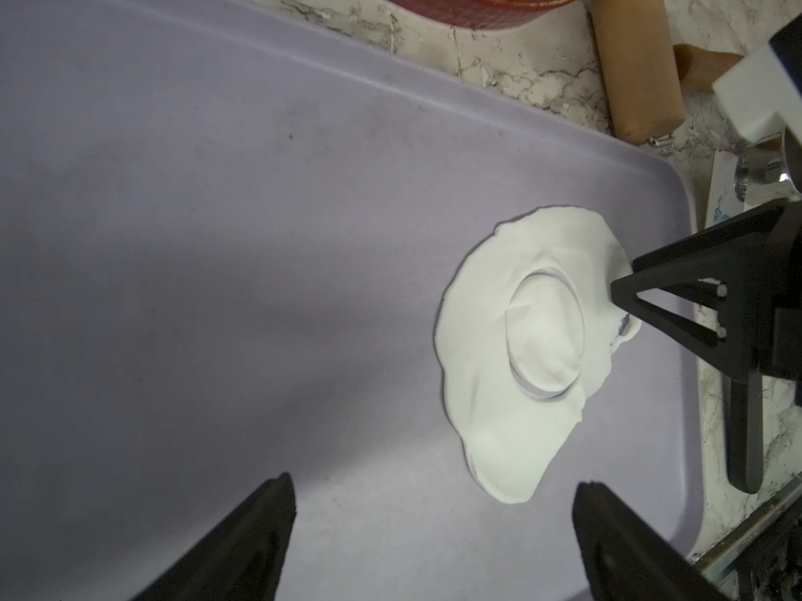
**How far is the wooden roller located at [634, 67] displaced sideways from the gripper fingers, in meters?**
0.130 m right, approximately.

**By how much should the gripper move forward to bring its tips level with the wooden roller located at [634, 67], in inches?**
Close to 7.7 in.

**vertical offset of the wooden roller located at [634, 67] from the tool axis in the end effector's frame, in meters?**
Shift 0.119 m up.

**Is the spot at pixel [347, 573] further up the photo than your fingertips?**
No.

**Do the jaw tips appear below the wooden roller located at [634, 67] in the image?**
Yes.

